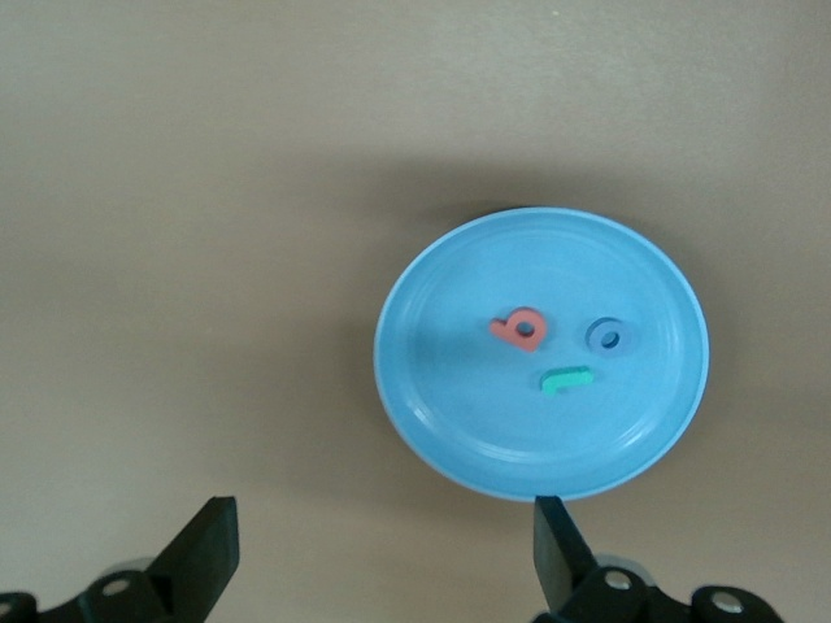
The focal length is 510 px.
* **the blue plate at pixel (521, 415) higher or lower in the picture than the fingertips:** higher
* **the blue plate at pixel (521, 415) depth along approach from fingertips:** 0.169 meters
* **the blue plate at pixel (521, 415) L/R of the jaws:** right
